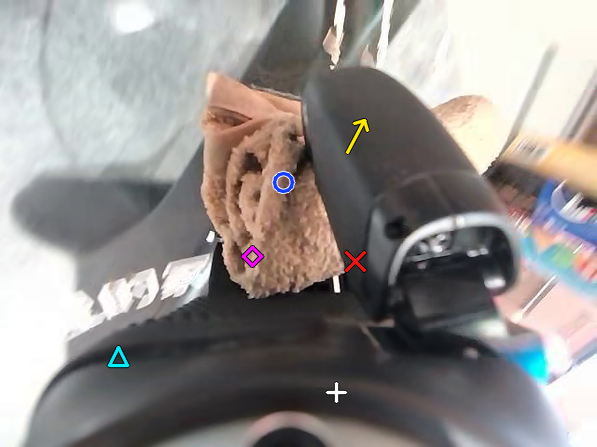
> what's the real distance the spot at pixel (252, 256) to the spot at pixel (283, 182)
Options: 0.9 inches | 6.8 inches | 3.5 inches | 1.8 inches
0.9 inches
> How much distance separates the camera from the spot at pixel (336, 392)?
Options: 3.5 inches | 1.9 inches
1.9 inches
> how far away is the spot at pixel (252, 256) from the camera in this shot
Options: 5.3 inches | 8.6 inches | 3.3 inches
3.3 inches
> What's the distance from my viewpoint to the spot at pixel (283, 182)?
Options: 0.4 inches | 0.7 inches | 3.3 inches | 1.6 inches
3.3 inches
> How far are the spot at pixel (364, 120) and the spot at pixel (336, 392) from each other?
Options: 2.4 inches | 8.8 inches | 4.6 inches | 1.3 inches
2.4 inches
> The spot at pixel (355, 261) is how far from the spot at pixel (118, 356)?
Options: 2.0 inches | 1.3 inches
2.0 inches
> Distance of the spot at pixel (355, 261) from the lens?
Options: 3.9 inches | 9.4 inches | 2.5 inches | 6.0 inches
2.5 inches
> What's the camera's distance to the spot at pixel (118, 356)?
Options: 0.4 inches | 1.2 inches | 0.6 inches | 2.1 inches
2.1 inches
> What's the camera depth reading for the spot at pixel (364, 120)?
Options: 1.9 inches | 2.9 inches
2.9 inches
